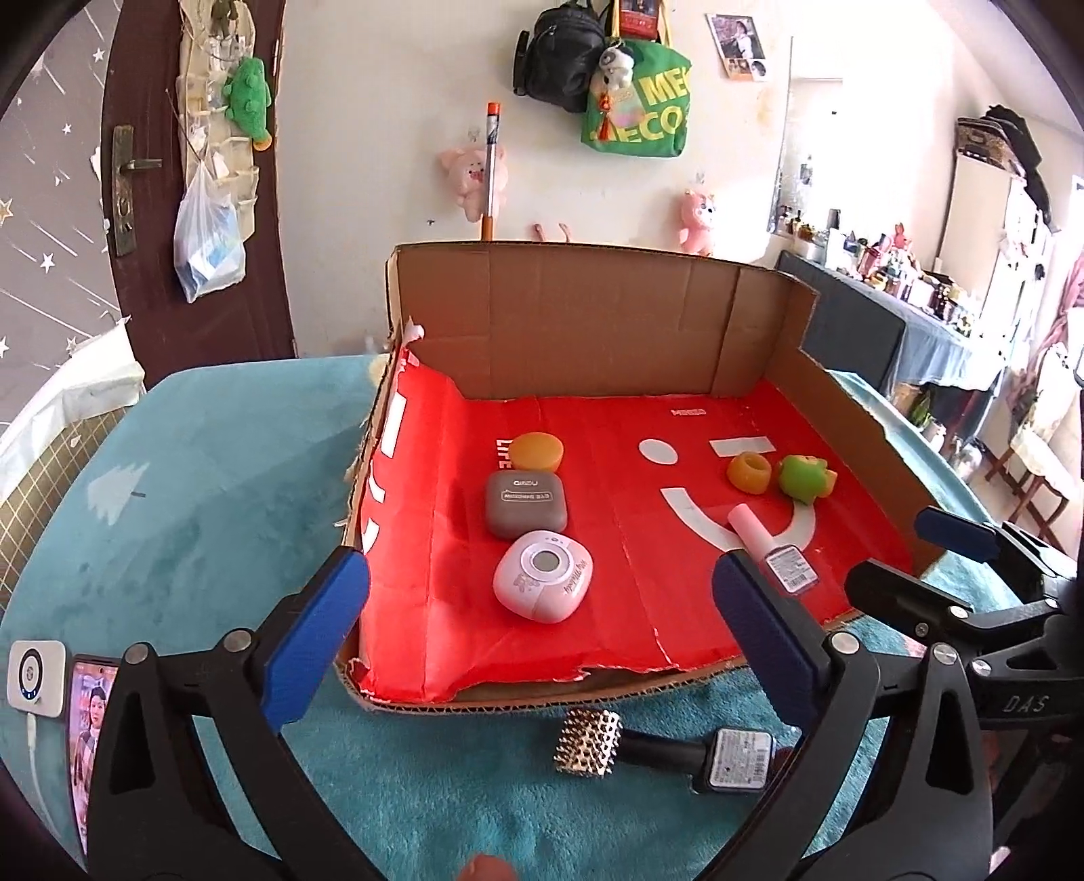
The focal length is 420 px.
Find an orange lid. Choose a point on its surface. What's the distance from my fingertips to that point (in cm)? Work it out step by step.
Where the fingertips would meet: pixel (538, 542), depth ≈ 13.1 cm
Orange lid: pixel (537, 451), depth ≈ 28.6 cm
Ahead = object depth − fingertip depth = 28.6 − 13.1 = 15.5 cm
Right of the fingertips ≈ -0.1 cm
Down from the fingertips ≈ -2.2 cm
Total distance = √(ahead² + right² + down²) = √(15.5² + (-0.1)² + (-2.2)²) = 15.7 cm
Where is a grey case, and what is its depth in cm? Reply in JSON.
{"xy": [527, 503], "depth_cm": 24.6}
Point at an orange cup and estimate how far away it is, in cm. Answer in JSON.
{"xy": [749, 472], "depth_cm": 28.7}
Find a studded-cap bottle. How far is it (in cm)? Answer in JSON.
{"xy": [661, 749], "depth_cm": 14.0}
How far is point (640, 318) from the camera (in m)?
0.336
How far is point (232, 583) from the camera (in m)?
0.195
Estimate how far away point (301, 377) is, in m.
0.384
